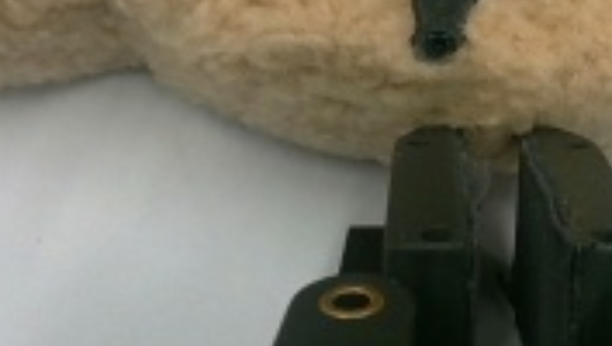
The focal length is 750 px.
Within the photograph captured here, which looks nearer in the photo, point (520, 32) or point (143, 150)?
point (520, 32)

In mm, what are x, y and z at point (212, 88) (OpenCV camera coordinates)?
(-11, -11, 101)

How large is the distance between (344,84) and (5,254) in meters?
0.057

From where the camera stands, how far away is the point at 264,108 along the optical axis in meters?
0.101

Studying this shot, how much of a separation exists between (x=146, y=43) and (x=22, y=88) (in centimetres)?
3.9

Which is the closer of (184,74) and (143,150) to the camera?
(184,74)

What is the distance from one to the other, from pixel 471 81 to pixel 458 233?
0.080 ft

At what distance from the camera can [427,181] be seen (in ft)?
0.280

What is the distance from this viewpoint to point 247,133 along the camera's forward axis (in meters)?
0.121

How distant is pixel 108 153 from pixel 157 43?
3.0 centimetres

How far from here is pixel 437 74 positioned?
92mm

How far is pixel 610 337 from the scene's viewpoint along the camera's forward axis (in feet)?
0.233

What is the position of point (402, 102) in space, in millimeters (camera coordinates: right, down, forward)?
(13, -9, 96)

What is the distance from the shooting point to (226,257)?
0.374 ft

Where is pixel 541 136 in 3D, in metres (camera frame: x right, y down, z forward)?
(0.030, -0.005, 0.093)

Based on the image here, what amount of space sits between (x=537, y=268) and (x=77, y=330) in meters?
0.065

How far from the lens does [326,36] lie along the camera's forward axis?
92 millimetres

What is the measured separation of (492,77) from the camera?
9.1 cm

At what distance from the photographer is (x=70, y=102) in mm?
129
